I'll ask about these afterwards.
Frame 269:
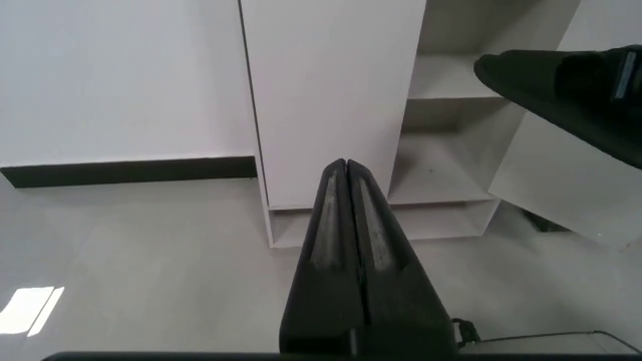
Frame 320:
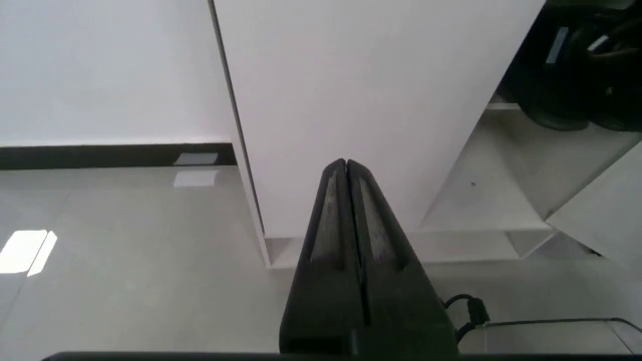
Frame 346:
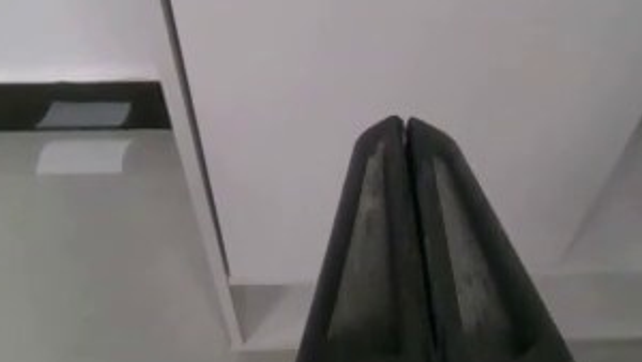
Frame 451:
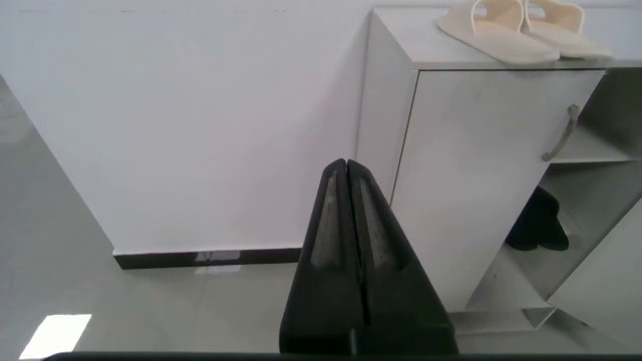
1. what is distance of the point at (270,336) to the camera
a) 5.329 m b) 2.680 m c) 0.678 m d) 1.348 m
c
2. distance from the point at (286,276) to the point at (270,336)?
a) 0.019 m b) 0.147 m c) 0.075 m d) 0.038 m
b
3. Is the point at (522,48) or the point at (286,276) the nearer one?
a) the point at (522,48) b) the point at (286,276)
a
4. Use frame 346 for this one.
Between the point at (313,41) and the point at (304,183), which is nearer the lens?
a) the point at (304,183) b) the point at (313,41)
b
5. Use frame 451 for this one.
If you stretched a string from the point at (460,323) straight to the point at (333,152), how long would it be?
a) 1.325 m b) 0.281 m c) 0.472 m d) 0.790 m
c
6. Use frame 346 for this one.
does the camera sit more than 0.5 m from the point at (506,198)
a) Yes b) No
b
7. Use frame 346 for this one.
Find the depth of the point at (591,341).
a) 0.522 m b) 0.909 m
a
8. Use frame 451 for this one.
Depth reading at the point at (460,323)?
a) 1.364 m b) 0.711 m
b
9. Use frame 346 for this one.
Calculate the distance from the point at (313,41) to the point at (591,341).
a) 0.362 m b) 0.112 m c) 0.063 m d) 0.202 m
a
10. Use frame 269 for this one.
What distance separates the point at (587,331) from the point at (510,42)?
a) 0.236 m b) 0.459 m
b
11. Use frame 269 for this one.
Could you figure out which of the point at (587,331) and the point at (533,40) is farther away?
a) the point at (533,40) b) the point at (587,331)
b
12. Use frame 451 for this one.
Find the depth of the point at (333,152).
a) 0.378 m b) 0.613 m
b
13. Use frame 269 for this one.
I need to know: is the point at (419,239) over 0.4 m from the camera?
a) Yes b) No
a
